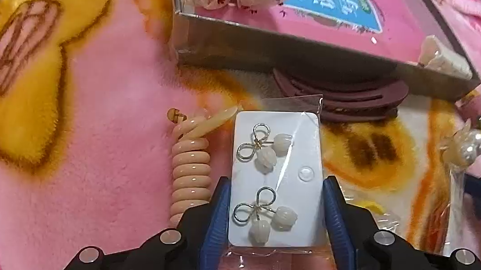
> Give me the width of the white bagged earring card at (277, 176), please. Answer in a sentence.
For the white bagged earring card at (277, 176), the width is 4 cm.
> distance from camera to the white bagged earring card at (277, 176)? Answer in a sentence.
The estimated depth of the white bagged earring card at (277, 176) from the camera is 12 cm.
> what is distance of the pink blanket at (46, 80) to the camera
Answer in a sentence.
The distance between the lens and the pink blanket at (46, 80) is 11 cm.
